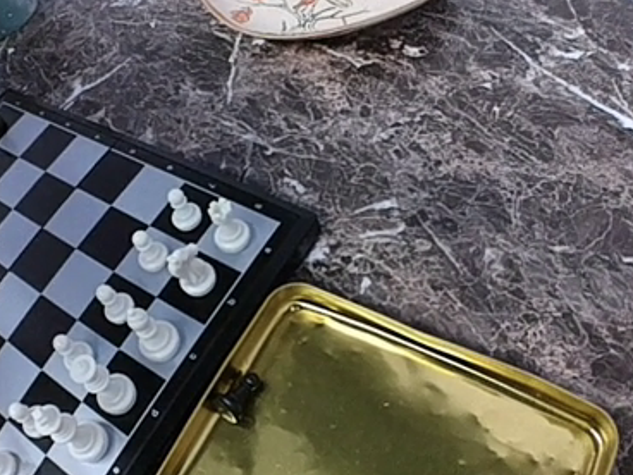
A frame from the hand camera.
In terms of distance to the camera, which is greater: point <553, 350> or point <532, 133>? Format: JSON
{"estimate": "point <532, 133>"}
Of point <348, 410> and point <618, 88>, which sits deeper in the scene? Format: JSON
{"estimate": "point <618, 88>"}
Estimate the camera's range to point <286, 293>. Answer in centimeters. No need to be exact. Format: JSON
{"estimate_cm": 28}
What is the distance between point <621, 431> and point <532, 133>, measured point to point (centimeters)? No need to be exact. Format: JSON
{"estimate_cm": 18}
